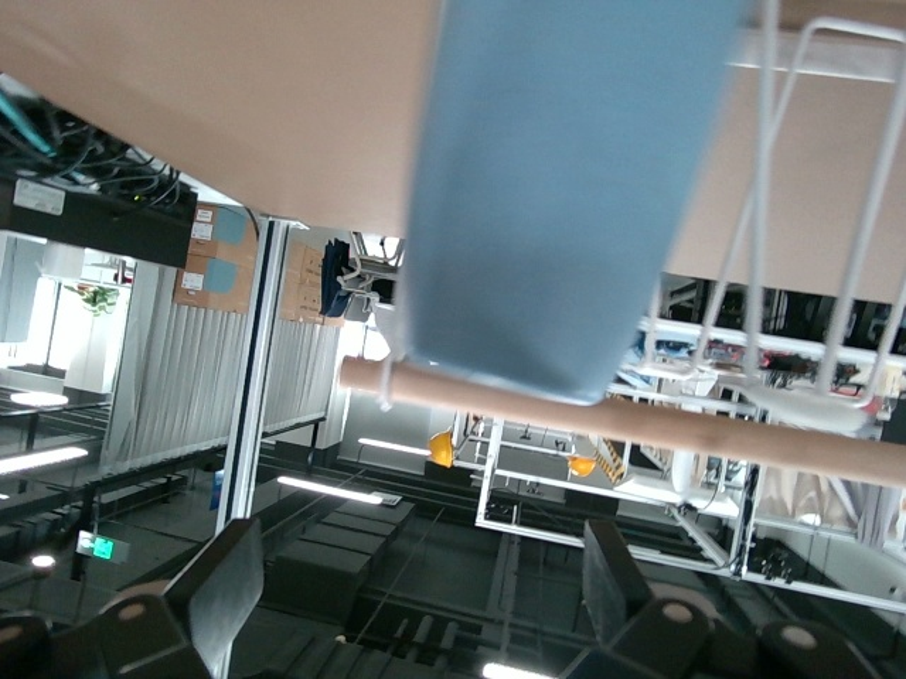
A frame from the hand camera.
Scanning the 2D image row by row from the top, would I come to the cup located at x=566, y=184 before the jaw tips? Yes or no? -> Yes
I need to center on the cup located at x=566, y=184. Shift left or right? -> Right
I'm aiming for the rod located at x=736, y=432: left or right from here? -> Right
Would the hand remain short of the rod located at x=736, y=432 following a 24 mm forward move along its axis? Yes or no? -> No
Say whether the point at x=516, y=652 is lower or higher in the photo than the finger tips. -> Lower
